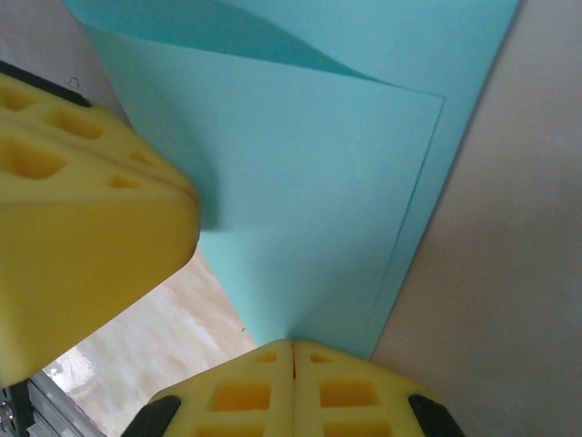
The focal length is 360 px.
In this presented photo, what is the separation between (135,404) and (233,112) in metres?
0.144

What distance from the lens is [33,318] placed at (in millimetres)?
53

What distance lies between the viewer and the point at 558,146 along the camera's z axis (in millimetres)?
52

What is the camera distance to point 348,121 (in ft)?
0.211

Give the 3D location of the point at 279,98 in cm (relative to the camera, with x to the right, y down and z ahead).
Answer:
(-0.2, -2.4, 6.9)

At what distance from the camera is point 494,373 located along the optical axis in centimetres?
6.7

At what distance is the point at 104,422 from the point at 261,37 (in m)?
0.202

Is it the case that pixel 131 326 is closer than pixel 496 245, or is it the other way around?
pixel 496 245

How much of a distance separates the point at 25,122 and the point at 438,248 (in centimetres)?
7.7

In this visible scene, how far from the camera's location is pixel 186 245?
0.072 meters

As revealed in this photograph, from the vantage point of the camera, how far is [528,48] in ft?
0.165

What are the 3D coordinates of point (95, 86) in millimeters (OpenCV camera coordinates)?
(-59, -41, 106)

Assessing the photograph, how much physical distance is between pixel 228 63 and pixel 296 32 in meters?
0.016

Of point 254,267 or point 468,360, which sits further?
point 254,267

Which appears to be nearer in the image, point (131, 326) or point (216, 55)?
point (216, 55)

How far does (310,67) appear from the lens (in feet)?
0.211

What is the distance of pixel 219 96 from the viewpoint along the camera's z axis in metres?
0.074

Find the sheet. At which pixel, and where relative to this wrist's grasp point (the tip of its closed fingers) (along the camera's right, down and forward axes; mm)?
(300, 191), offset (1, -42, -20)
